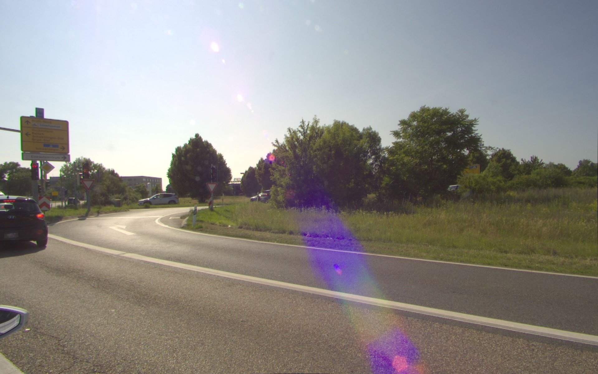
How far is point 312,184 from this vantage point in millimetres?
23524

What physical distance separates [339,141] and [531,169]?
4729 centimetres

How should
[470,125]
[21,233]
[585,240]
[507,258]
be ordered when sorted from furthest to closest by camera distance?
[470,125] > [585,240] > [21,233] > [507,258]

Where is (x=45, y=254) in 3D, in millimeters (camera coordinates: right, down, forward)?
(-6477, 1506, 7809)

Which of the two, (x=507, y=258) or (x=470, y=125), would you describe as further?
(x=470, y=125)

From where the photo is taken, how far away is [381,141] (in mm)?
31246

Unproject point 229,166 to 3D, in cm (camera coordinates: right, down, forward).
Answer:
(-1110, -405, 4868)

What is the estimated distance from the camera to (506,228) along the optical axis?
36.2ft

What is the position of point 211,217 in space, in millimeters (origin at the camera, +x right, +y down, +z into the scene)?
(-5085, 1382, 17805)

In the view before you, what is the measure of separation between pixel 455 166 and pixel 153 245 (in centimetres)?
2802

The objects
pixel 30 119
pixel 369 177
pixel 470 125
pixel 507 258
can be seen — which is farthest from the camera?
pixel 470 125

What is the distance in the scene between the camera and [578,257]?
752 cm

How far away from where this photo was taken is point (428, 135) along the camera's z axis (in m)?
29.8

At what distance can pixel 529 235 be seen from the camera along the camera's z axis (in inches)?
401

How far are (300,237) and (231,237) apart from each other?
2424 mm

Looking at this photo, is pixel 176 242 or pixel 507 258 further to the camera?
pixel 176 242

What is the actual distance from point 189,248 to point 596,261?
33.9 feet

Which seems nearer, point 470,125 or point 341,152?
point 341,152

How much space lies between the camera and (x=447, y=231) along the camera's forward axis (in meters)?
11.2

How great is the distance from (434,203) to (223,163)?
3495 centimetres

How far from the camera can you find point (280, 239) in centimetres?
1037

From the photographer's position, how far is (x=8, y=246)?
28.7ft

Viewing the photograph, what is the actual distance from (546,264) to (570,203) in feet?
63.8
